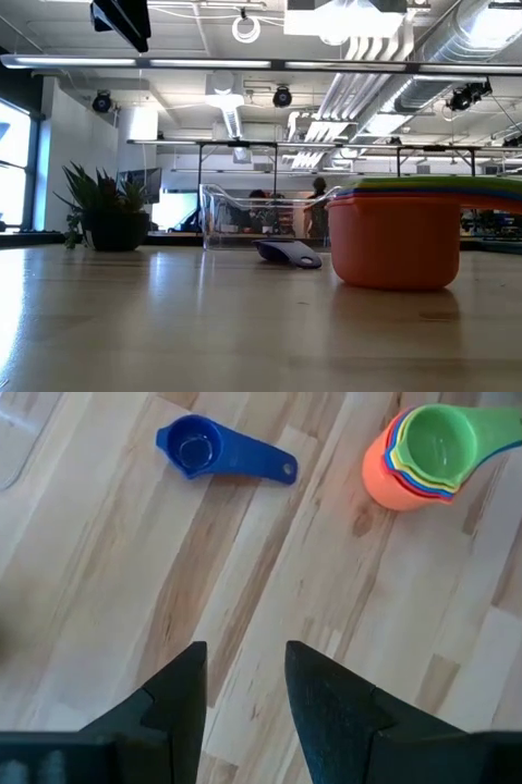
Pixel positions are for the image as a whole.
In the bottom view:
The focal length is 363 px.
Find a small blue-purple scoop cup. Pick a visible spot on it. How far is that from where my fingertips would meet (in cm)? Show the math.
Where the fingertips would meet: pixel (250, 660), depth ≈ 11.0 cm
Small blue-purple scoop cup: pixel (221, 454), depth ≈ 32.6 cm
Ahead = object depth − fingertip depth = 32.6 − 11.0 = 21.6 cm
Right of the fingertips ≈ -0.7 cm
Down from the fingertips ≈ -14.8 cm
Distance = √(ahead² + right² + down²) = √(21.6² + (-0.7)² + (-14.8)²) = 26.2 cm
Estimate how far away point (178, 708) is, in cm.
6.5
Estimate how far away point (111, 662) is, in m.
0.328
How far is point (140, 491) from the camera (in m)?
0.339
